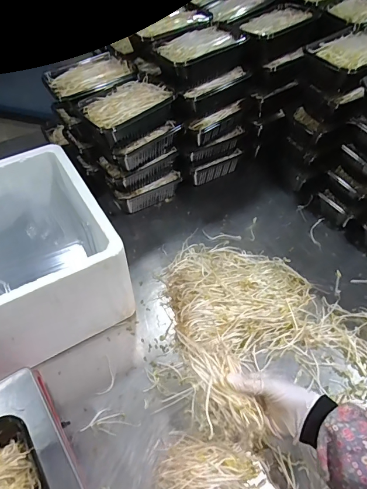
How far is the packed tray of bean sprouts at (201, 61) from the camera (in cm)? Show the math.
Edge pixels: (164, 73), (243, 36)
Real span ≈ 17.8 cm
Span in pixels = √((243 - 164)² + (73 - 36)²) = 87 px
Focal length ≈ 380 px
Distance = focal length · real span / span in pixels = 380 · 17.8 / 87 = 77.7 cm
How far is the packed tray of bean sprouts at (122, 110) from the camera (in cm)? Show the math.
Edge pixels: (90, 132), (172, 91)
Real span ≈ 18.1 cm
Span in pixels = √((172 - 90)² + (132 - 91)²) = 92 px
Distance = focal length · real span / span in pixels = 380 · 18.1 / 92 = 74.8 cm
